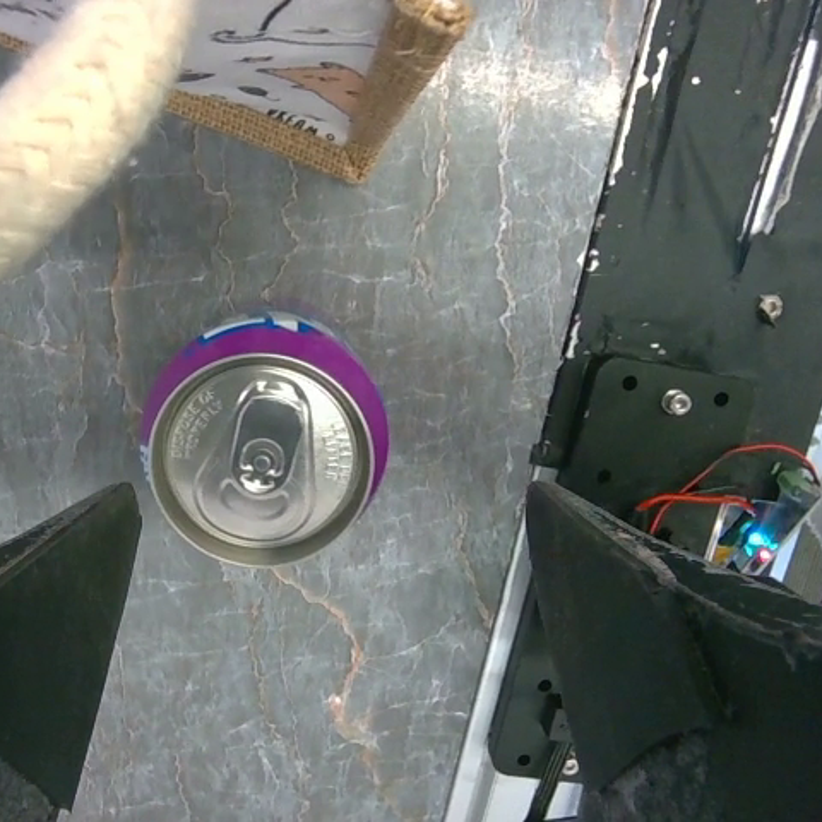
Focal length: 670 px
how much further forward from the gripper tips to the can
0.017 meters
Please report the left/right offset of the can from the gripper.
0.015 meters left
